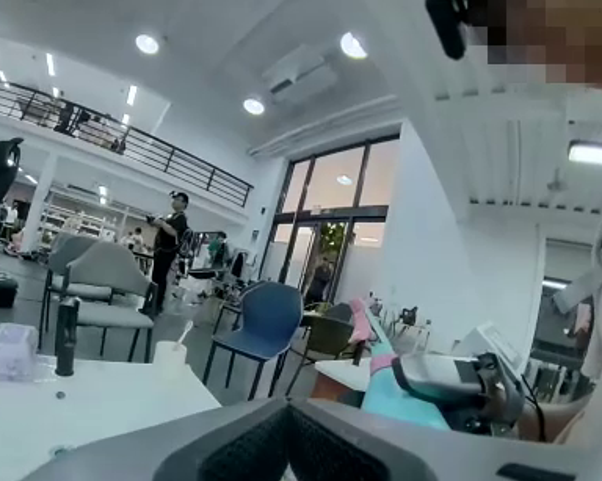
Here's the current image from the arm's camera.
### the depth at pixel <435, 340>, in meters? Digits only.
2.82

### Which is nearer to us in this shot, pixel <336, 218> or pixel <309, 187>?
pixel <336, 218>

### In this image, which is closer: pixel <408, 133> or pixel <181, 368>?
pixel <181, 368>

### Distance, pixel <181, 368> to pixel <228, 378>, in meters? Digits only.
1.14

### Give the depth of pixel <408, 282> relative to the camera. Report lengths in meters. Digits only.
3.35

